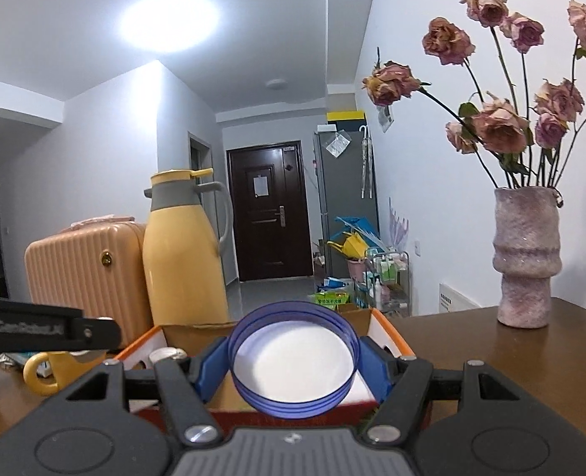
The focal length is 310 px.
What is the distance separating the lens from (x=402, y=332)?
19.69 inches

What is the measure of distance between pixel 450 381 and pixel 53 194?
12.896 ft

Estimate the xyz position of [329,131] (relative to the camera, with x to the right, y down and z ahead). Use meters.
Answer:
(0.362, -1.082, 3.008)

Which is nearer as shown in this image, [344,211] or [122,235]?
[122,235]

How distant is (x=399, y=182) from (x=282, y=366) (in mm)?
2174

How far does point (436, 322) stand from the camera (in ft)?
1.718

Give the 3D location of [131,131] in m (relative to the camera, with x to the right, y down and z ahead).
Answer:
(-1.581, -1.097, 2.668)

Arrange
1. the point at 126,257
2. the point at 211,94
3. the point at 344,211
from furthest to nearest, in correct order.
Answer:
the point at 211,94 > the point at 344,211 > the point at 126,257

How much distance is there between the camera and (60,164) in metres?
2.753

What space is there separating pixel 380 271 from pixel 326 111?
3.392 meters

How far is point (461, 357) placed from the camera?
375 millimetres

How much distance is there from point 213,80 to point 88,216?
217.4cm

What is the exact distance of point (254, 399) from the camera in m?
0.120

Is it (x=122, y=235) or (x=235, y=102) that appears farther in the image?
(x=235, y=102)

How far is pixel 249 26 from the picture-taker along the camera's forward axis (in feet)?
7.858

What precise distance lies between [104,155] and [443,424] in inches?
134.59

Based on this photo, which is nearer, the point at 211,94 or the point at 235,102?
the point at 211,94

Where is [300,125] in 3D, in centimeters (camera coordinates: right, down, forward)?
(10.9, -178.4, 468.8)

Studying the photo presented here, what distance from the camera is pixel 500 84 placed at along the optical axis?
0.698 metres

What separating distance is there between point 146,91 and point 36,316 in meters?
3.273

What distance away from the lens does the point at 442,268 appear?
4.607 ft

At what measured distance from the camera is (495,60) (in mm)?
685

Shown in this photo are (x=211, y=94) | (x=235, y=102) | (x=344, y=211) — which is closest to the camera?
(x=344, y=211)
